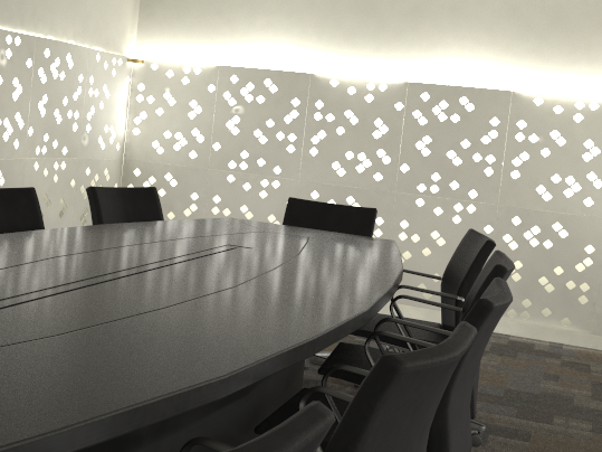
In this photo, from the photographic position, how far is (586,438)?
3943 mm

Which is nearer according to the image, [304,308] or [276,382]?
[304,308]

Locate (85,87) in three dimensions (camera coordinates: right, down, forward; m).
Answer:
(-1.27, -0.81, 5.75)

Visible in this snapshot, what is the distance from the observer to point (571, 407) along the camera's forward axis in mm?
4383

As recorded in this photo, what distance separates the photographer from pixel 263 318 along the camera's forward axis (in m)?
2.17

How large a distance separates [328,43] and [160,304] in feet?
13.6

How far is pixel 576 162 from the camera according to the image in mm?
5603

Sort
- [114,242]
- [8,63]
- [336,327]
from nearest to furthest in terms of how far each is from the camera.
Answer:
[336,327] → [114,242] → [8,63]

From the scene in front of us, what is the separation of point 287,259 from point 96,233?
2.13 feet

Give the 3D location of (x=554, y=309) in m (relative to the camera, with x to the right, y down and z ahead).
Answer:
(1.43, 0.47, 5.71)

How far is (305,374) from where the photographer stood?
441cm

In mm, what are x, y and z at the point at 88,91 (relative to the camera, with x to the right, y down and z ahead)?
(-1259, -798, 5795)

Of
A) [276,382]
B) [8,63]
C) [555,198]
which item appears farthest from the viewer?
[555,198]

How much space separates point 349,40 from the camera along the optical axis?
19.9 ft

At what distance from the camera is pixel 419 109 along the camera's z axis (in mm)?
5817

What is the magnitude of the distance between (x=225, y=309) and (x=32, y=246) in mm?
857

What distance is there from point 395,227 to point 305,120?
33.4 inches

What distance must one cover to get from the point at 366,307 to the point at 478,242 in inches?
54.6

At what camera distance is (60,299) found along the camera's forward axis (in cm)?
212

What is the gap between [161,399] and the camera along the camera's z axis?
4.87 ft

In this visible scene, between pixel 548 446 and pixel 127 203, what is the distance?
191 cm

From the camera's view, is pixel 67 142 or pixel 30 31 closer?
pixel 30 31

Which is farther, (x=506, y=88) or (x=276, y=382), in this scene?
(x=506, y=88)
